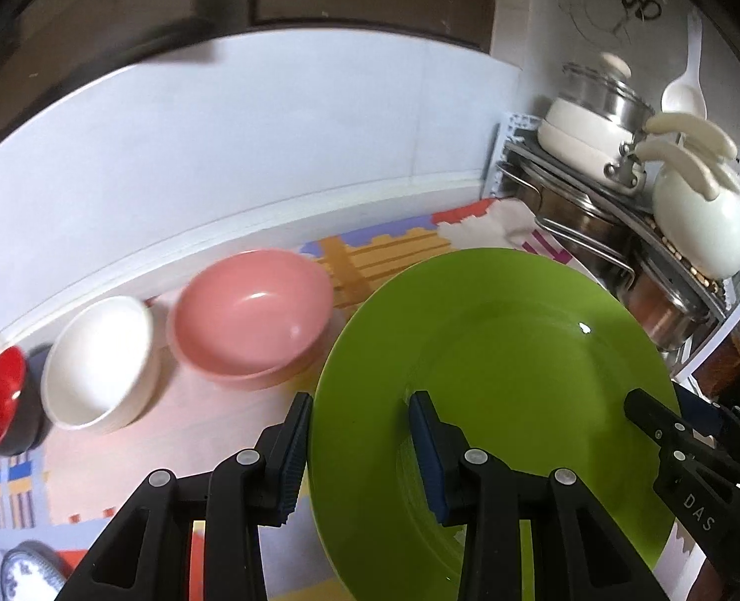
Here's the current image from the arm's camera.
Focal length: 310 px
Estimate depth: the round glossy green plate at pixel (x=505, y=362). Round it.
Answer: Around 14cm.
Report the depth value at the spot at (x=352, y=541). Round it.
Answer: Around 7cm.
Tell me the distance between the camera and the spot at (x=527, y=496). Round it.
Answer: Around 6cm.
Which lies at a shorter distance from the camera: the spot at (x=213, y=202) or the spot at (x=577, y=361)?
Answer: The spot at (x=577, y=361).
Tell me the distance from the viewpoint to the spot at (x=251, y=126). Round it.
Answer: Around 23cm.
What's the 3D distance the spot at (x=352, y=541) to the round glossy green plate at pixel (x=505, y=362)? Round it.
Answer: Around 11cm.
